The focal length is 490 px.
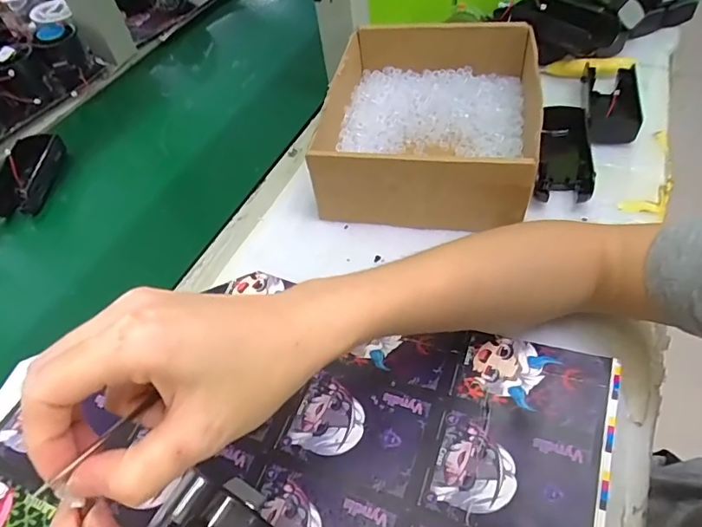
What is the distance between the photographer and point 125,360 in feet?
0.541

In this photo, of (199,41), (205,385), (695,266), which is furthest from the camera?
(199,41)

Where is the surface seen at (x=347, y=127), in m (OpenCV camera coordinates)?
(-0.003, -0.128, 0.463)

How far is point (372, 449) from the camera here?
0.966ft

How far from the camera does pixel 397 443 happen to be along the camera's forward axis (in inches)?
11.59

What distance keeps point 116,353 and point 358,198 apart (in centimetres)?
25.6

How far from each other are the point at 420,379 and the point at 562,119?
275 millimetres

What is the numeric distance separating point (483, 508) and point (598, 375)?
10.2cm

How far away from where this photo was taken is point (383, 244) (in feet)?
1.292

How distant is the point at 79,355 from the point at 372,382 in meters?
0.192

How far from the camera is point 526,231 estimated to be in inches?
11.25

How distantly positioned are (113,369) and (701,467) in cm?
47.2

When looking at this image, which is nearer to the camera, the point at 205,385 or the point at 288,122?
the point at 205,385

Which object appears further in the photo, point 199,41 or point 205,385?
point 199,41

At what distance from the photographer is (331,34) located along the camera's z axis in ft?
1.712

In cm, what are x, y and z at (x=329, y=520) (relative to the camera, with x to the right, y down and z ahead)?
(-1.2, 14.3, 27.3)

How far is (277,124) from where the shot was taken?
60.9cm

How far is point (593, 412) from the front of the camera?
0.279 meters

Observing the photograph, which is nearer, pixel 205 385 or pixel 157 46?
pixel 205 385

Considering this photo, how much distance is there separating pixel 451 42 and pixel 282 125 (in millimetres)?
230

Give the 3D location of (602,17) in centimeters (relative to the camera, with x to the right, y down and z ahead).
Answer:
(24.3, -23.7, 47.3)

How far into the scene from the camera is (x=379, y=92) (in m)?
0.486

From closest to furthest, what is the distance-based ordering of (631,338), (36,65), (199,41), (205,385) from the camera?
(205,385), (631,338), (36,65), (199,41)
